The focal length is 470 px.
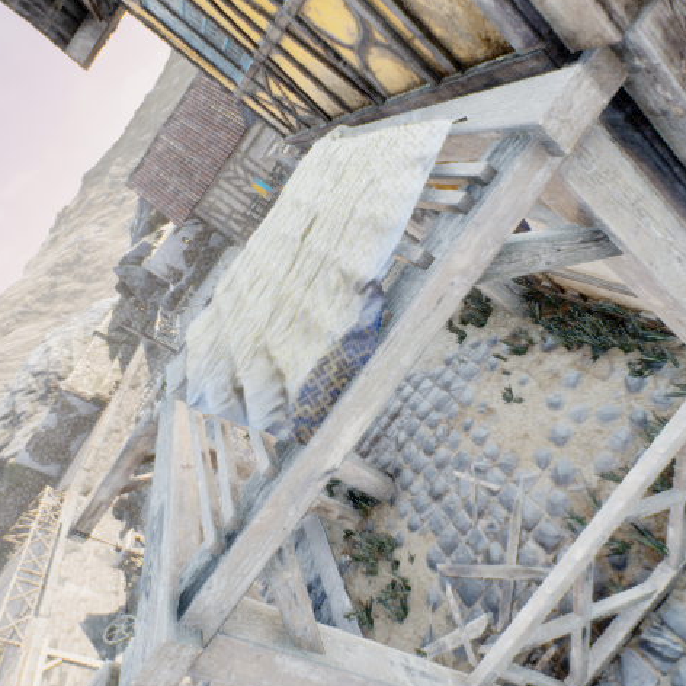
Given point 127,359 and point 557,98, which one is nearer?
point 557,98

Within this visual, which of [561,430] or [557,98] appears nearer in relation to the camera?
[557,98]

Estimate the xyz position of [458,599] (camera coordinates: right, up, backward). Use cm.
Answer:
(105, -233, -453)

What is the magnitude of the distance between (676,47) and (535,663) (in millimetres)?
4081

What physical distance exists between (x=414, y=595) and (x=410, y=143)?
4383 millimetres

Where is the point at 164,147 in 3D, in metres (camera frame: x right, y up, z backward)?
(-8.49, 9.34, -21.02)

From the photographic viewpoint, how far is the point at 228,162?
2000 centimetres

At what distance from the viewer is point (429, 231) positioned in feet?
6.82

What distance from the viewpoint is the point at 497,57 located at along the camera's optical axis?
6.98 feet

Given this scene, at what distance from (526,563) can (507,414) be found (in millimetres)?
1444

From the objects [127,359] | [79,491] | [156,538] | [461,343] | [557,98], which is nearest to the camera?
[557,98]

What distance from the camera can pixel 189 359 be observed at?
12.7ft

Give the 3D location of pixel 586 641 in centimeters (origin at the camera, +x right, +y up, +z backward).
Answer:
(158, -193, -329)

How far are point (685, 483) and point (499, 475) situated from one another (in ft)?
6.24

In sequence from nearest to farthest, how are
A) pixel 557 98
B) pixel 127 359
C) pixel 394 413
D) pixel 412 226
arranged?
pixel 557 98, pixel 412 226, pixel 394 413, pixel 127 359

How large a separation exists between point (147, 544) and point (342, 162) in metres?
2.76

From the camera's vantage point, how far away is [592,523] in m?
3.04

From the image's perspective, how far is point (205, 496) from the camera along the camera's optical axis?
2371 mm

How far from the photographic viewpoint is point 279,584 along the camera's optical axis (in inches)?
89.4

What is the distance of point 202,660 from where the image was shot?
7.25 ft

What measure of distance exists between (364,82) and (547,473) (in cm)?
370

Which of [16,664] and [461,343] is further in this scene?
[16,664]

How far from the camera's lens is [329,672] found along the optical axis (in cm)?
249
